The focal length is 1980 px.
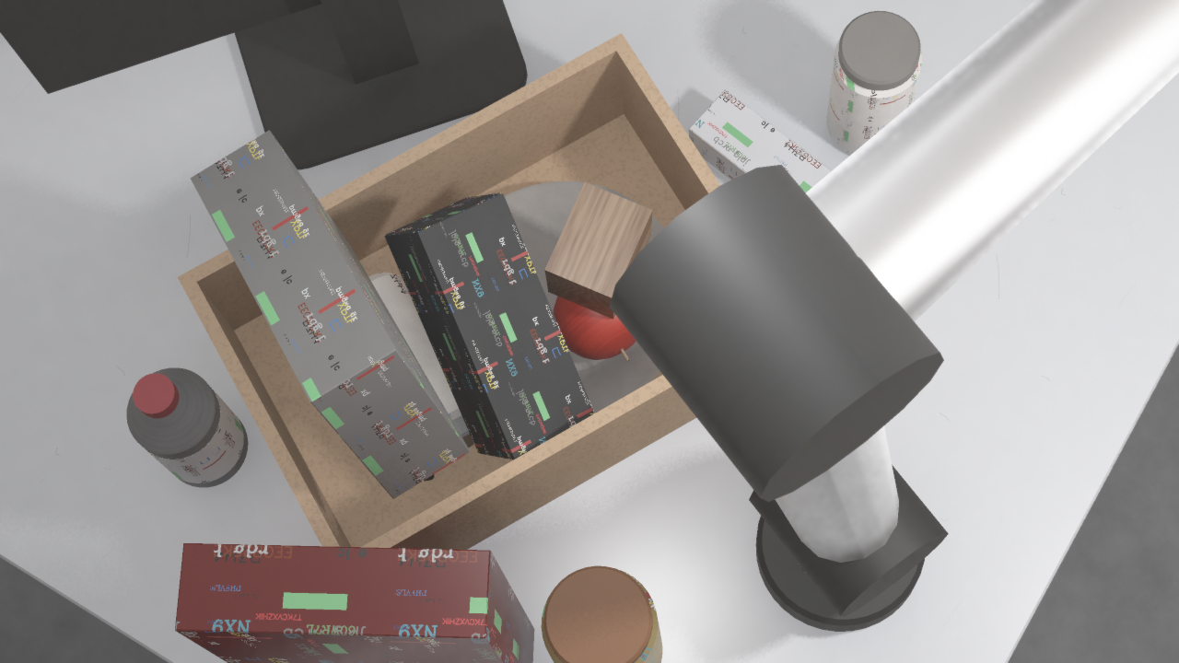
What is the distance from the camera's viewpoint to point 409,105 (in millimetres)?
1613

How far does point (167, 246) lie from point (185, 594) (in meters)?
0.465

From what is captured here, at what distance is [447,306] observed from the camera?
138.7 cm

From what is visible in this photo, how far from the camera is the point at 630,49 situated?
1.494m

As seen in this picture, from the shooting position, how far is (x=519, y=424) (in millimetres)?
1406

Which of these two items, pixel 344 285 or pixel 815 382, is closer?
pixel 815 382

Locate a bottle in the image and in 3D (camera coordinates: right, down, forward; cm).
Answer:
(187, 427), at (-29.0, 6.9, 142.6)

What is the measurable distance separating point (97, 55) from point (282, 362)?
27.5cm

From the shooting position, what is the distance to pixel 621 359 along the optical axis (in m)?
1.534

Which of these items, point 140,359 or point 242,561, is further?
point 140,359

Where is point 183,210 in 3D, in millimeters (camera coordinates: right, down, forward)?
(-330, -99, 1608)

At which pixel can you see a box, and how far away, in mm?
[328,316], 1282 mm

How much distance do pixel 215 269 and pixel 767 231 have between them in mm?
760

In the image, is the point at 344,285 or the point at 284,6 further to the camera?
the point at 284,6

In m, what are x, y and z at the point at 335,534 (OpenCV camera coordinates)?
(-0.182, 0.146, 1.417)

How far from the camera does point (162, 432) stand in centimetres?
142.2

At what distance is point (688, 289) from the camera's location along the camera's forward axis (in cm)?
78.5

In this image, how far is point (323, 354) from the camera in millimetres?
1269

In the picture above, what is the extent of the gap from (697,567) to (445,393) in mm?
231
